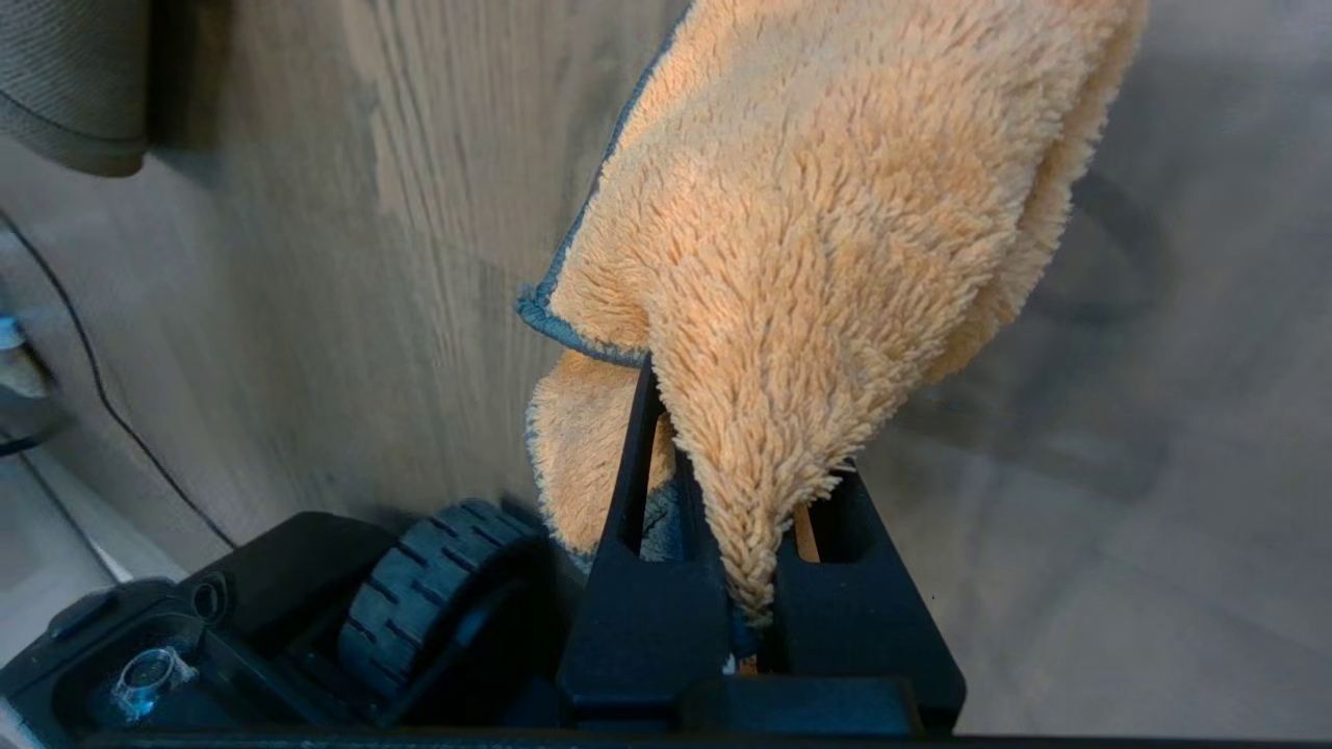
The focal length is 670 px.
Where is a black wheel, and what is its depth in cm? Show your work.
Pixel: (464, 547)
Edge pixels: (390, 550), (458, 617)
Size in pixels = sqrt((458 - 390)^2 + (617 - 550)^2) = 95 px
Actual size ≈ 5.7 cm
Distance = focal length * actual size / size in pixels = 670 * 5.7 / 95 = 40.2 cm
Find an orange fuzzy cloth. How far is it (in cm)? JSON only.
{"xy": [807, 251], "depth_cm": 8.6}
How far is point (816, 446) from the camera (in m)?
0.08
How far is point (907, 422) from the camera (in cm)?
25.4
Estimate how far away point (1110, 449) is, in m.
0.21
